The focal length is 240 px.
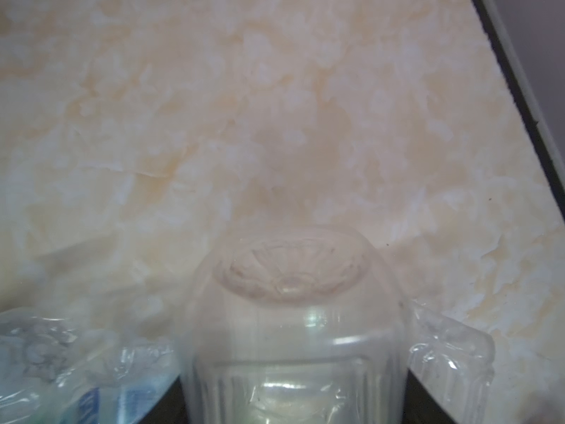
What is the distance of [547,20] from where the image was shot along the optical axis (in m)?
0.215

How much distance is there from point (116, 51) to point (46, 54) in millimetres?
58

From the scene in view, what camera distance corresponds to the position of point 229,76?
0.208 m

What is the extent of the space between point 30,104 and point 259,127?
0.631 feet

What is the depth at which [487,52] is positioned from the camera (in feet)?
0.673

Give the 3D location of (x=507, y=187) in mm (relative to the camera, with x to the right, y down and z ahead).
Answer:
(196, -20, 195)

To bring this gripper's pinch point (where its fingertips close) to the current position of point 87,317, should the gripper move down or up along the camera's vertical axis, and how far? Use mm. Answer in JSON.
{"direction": "down", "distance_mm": 29}

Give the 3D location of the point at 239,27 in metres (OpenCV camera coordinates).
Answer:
(-0.038, -0.157, 0.211)

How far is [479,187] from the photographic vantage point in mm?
196

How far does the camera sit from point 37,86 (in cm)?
20.9

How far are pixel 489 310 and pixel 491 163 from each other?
116 millimetres

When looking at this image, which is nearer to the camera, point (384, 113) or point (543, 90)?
point (384, 113)

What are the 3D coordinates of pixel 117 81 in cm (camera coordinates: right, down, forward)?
(-14.2, -10.6, 20.9)

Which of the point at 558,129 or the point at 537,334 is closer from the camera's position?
the point at 537,334

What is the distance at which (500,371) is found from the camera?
18.4 centimetres

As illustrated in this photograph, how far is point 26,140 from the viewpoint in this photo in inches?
8.10

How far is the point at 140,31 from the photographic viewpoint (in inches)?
8.36

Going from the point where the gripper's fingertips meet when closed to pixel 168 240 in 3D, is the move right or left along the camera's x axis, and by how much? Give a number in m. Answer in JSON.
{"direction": "left", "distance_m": 0.095}

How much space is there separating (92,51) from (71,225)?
0.464ft

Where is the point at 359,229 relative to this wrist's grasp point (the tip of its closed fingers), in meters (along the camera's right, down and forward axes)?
(0.060, -0.033, 0.098)

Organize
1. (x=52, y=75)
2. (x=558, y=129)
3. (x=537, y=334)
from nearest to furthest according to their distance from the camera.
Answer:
1. (x=537, y=334)
2. (x=52, y=75)
3. (x=558, y=129)

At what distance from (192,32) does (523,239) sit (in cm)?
33.4

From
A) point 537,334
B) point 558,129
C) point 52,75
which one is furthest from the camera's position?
point 558,129

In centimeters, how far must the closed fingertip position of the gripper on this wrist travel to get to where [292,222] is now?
10.7

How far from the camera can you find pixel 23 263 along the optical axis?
19.8 centimetres

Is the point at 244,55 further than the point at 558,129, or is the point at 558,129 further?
the point at 558,129

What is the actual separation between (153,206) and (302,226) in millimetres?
122
